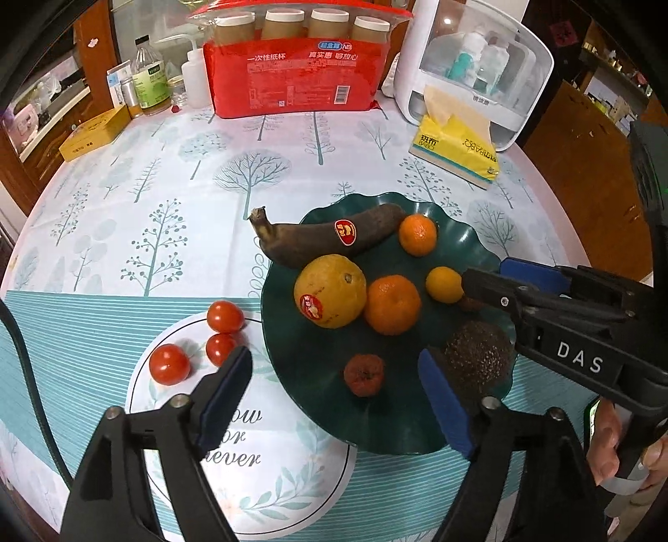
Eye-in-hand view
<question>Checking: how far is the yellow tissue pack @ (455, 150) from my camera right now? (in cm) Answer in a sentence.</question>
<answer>From the lens, the yellow tissue pack @ (455, 150) is about 29.9 cm away.</answer>
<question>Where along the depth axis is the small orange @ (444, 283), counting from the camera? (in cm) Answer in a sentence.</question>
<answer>The range from the camera to the small orange @ (444, 283) is 20.7 cm.</answer>
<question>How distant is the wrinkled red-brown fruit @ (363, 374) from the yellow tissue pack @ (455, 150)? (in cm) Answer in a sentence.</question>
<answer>The distance separating the yellow tissue pack @ (455, 150) and the wrinkled red-brown fruit @ (363, 374) is roughly 32.2 cm.</answer>
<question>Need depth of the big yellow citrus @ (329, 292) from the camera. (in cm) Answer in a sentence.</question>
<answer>Seen from the camera, the big yellow citrus @ (329, 292) lies at a depth of 16.8 cm.</answer>
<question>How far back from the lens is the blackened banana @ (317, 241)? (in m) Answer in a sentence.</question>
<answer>The estimated depth of the blackened banana @ (317, 241) from the camera is 0.192 m.</answer>
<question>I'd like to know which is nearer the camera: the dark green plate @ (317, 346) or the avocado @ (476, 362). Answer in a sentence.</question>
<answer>Comparing the dark green plate @ (317, 346) and the avocado @ (476, 362), the smaller distance from the camera belongs to the avocado.</answer>
